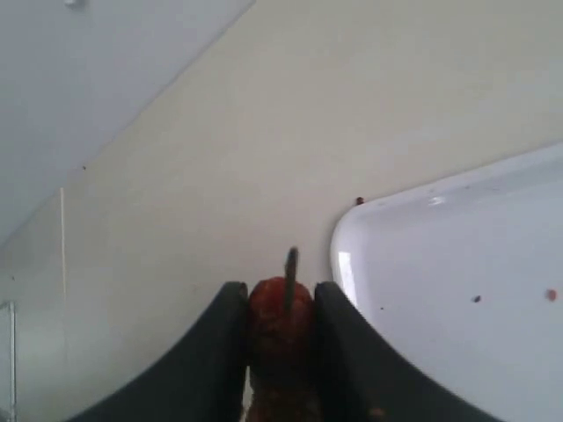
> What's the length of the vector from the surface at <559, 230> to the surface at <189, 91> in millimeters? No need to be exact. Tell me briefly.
The distance is about 364 mm.
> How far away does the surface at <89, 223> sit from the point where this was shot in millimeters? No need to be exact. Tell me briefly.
About 676 mm from the camera.
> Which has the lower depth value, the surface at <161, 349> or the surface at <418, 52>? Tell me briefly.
The surface at <418, 52> is closest.
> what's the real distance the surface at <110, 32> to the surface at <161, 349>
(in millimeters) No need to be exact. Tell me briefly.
approx 326 mm
